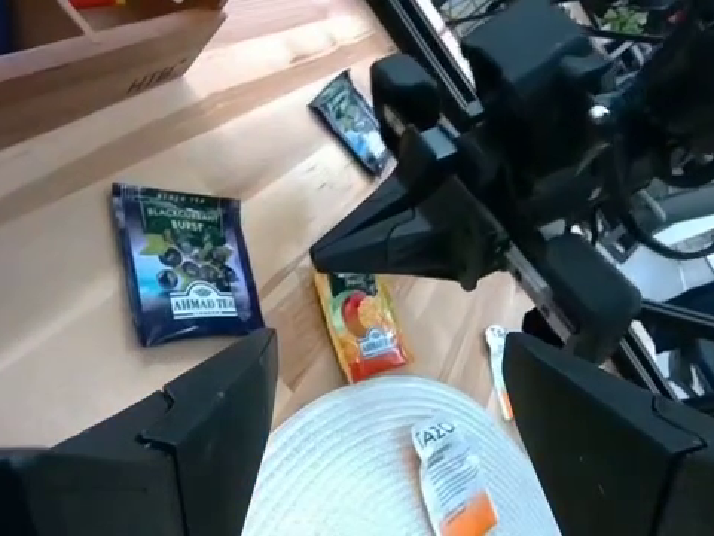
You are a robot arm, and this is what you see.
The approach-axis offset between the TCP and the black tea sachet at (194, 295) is 102 mm.
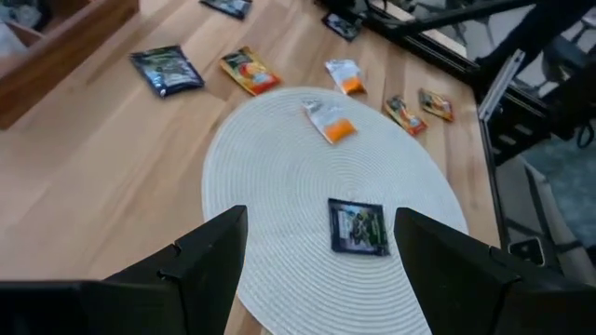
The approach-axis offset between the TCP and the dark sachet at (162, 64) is 301 mm.
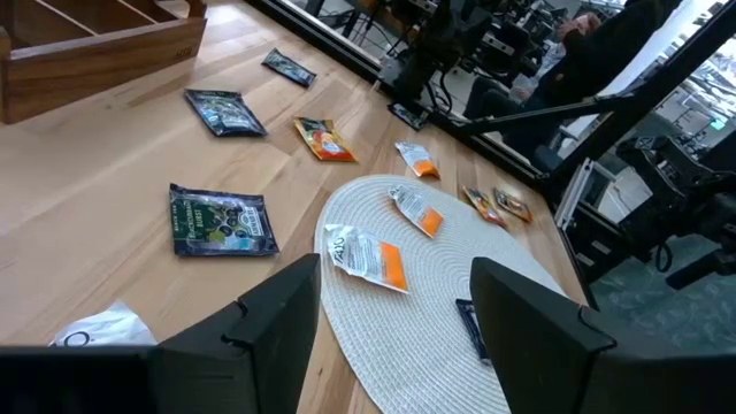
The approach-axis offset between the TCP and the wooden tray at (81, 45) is 201 mm.
